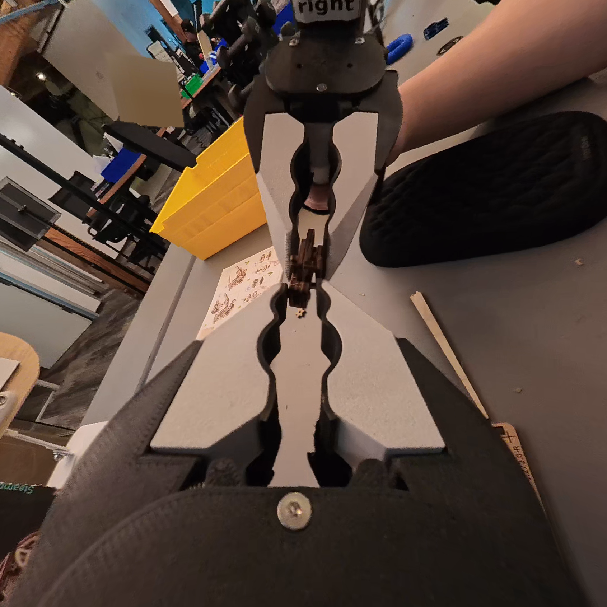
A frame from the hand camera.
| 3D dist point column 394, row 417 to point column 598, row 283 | 183 millimeters |
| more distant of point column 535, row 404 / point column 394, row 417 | Point column 535, row 404 |
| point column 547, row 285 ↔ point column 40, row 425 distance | 2955 millimeters |
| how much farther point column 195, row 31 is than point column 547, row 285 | 4454 millimeters |
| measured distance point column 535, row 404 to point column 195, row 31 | 6488 millimeters |
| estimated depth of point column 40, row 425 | 2093 millimeters |
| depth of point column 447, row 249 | 229 millimeters |
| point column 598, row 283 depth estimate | 168 millimeters |
